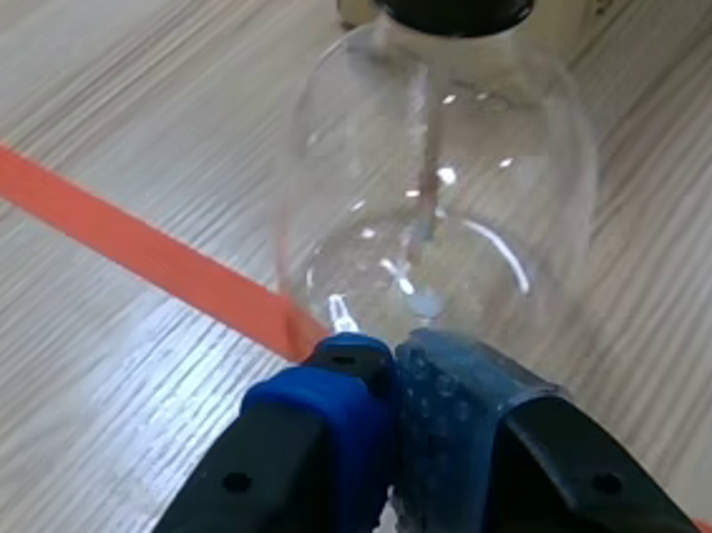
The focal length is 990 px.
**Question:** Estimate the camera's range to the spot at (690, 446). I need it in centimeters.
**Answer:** 29

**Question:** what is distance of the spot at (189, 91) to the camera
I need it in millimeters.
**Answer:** 398

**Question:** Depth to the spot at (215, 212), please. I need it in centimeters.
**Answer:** 35

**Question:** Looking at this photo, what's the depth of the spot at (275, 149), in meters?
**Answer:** 0.38

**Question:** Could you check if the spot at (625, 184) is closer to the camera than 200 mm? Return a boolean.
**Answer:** false

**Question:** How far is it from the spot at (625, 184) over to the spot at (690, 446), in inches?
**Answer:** 4

